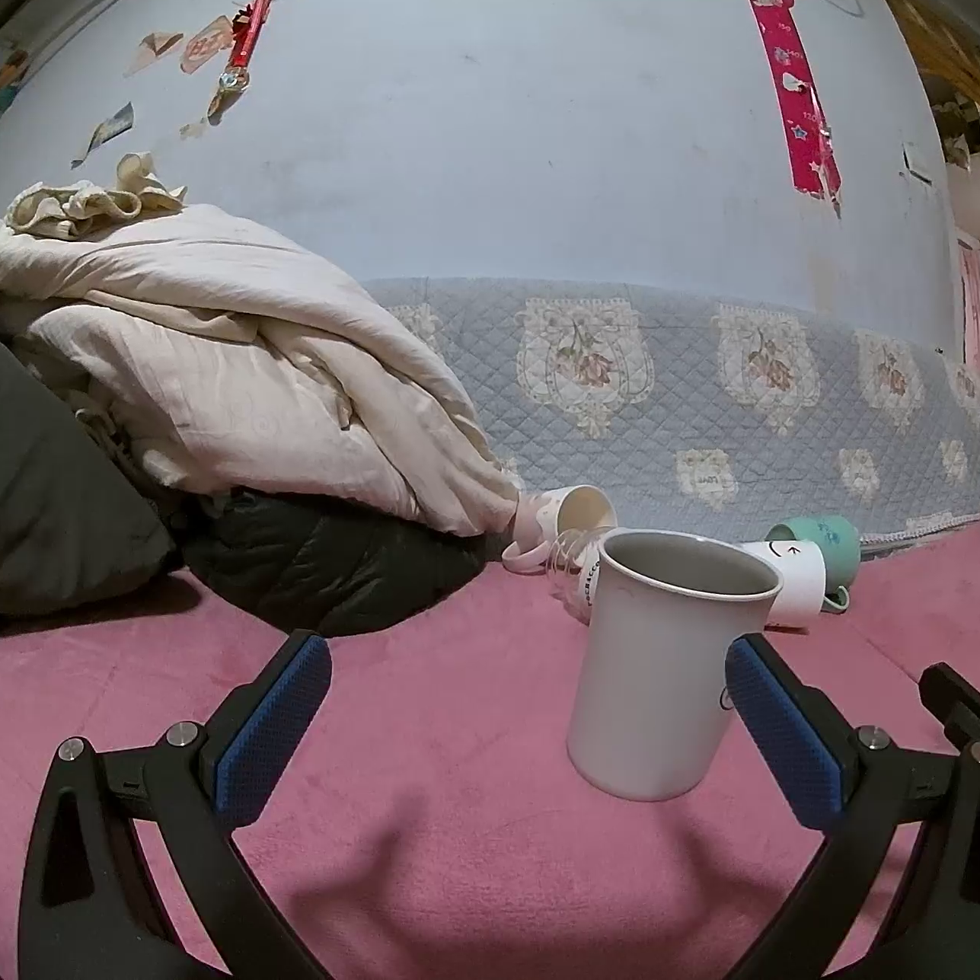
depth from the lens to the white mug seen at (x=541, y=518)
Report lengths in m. 0.452 m
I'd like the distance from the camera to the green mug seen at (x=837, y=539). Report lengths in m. 0.417 m
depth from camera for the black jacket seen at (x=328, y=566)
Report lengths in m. 0.307 m
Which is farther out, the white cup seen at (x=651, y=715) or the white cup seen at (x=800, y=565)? The white cup seen at (x=800, y=565)
